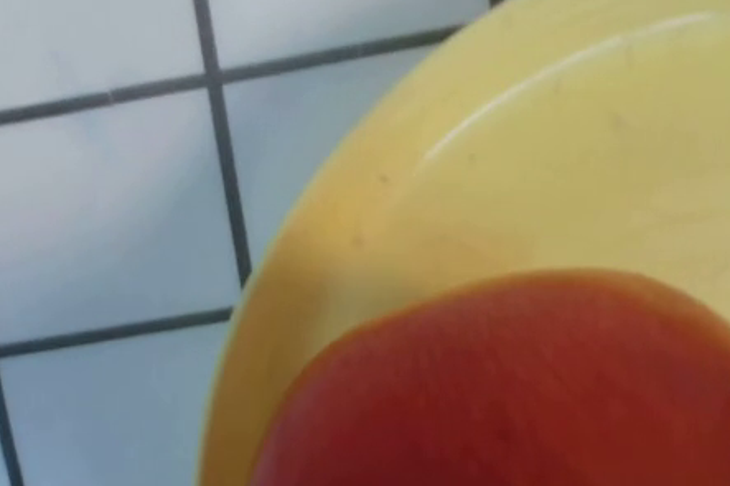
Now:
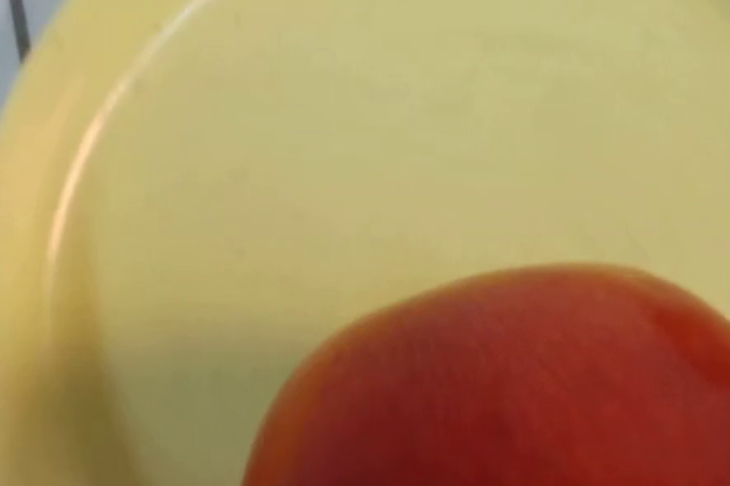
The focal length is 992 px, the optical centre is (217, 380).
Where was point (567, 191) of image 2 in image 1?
out of view
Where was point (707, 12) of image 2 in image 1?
out of view
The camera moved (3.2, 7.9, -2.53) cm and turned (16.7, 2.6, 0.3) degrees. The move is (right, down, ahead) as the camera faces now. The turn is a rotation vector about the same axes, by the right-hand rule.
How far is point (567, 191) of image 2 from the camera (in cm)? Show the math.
Same point in image 1: out of view, so can't triangulate
Estimated depth ≈ 19.2 cm
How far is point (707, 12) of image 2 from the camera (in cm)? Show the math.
Same point in image 1: out of view, so can't triangulate
Estimated depth ≈ 19.3 cm
